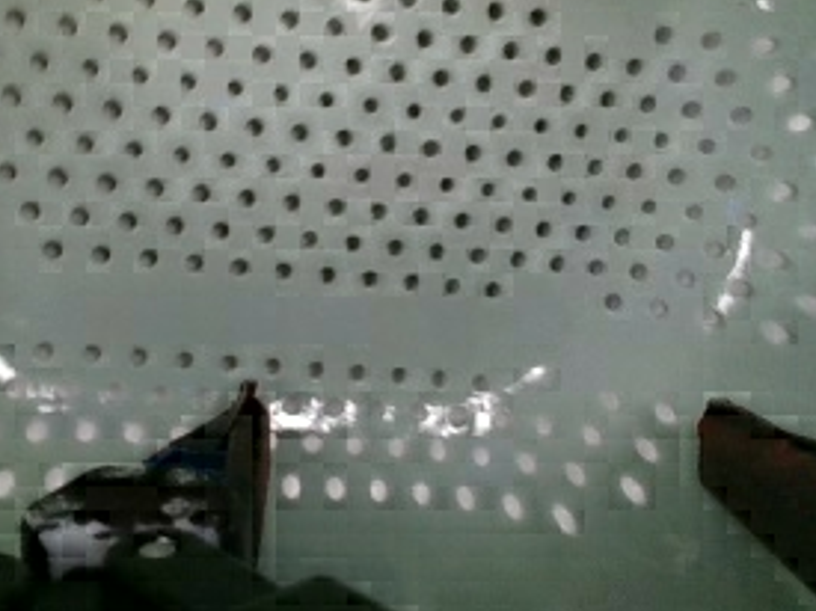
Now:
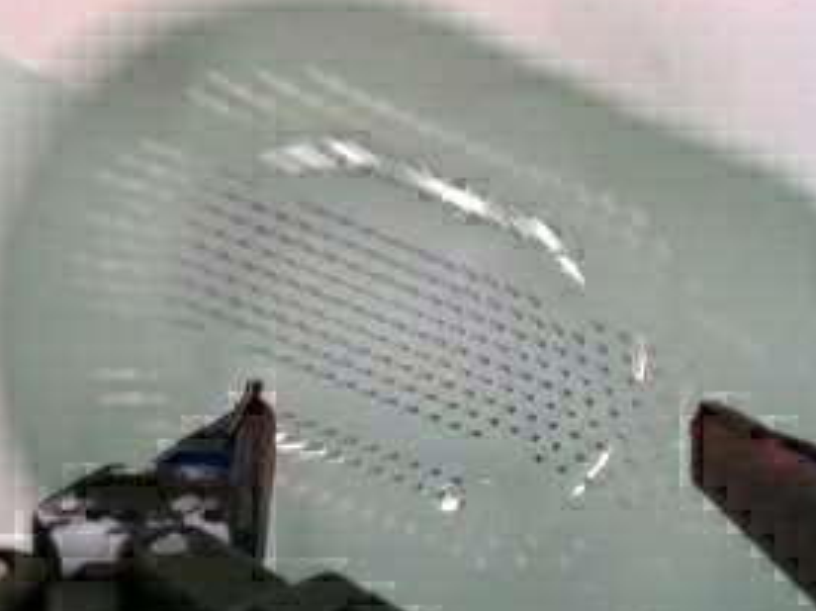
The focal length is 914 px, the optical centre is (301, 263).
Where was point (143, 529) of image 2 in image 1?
on the gripper
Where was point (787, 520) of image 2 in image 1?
on the gripper
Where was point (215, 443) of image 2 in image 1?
on the gripper
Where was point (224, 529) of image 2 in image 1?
on the gripper
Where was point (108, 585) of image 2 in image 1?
on the gripper
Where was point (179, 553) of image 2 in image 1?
on the gripper
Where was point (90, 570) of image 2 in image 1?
on the gripper
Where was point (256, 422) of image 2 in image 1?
on the gripper
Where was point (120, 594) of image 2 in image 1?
on the gripper
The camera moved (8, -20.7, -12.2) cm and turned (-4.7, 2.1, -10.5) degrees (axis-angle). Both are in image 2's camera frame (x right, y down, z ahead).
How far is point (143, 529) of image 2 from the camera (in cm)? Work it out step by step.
Match in image 1: it moves with the camera, so can't triangulate
Estimated depth ≈ 10.8 cm
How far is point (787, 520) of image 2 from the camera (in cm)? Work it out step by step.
Match in image 1: it moves with the camera, so can't triangulate
Estimated depth ≈ 14.1 cm
